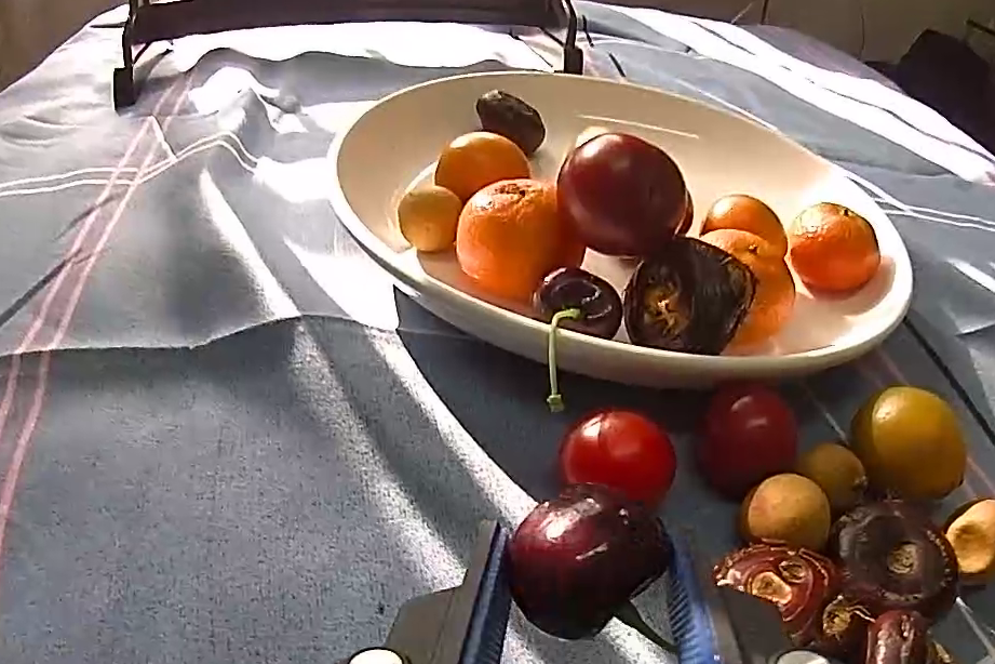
**Question:** Suppose a depth-based mist overlay is applied to the picture. Which of the dark red cherry seen at x=589, y=559 or the yellow-green round fruit seen at x=908, y=443 would be hidden less by the mist?
A) the dark red cherry
B) the yellow-green round fruit
**Answer:** A

**Question:** If the dark red cherry seen at x=589, y=559 is nudged a bit to the right in the camera view, does the horizontal gap between it and the yellow-green round fruit seen at x=908, y=443 shrink?
A) yes
B) no
**Answer:** A

**Question:** Counting pixel columns from the left edge, does the yellow-green round fruit seen at x=908, y=443 sit in a lower-numbered column than the dark red cherry seen at x=589, y=559?
A) no
B) yes
**Answer:** A

